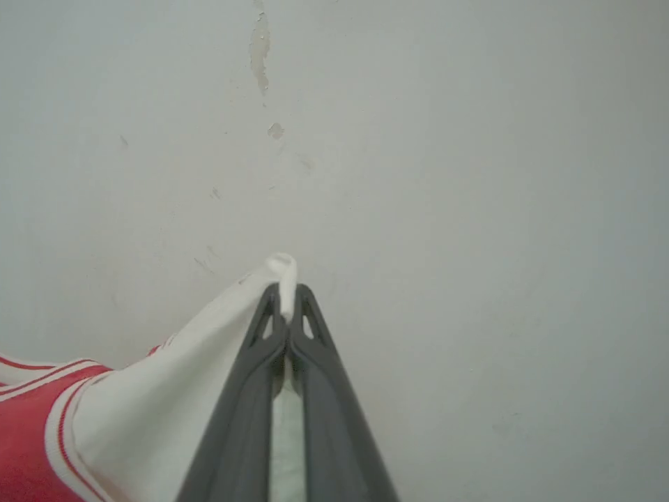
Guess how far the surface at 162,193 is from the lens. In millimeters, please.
385mm.
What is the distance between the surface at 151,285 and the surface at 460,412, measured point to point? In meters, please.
0.438m.
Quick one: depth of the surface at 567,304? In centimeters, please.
42.4cm.
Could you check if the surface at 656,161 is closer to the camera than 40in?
Yes.
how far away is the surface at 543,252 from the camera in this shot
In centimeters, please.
40.4cm.
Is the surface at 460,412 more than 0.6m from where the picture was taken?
No.
